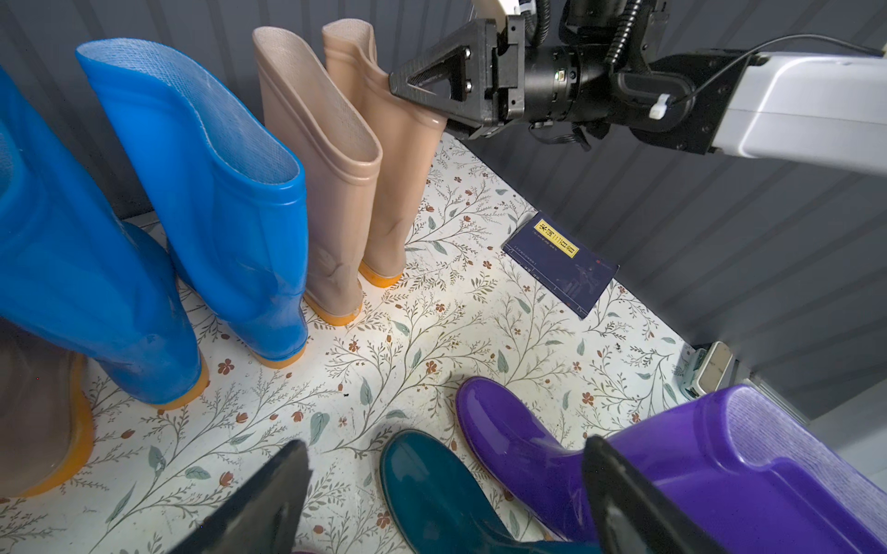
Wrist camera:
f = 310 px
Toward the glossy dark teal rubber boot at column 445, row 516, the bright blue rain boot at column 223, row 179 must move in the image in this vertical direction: down.
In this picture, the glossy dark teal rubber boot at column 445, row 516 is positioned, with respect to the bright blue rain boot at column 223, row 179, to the right.
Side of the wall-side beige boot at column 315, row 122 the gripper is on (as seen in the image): right
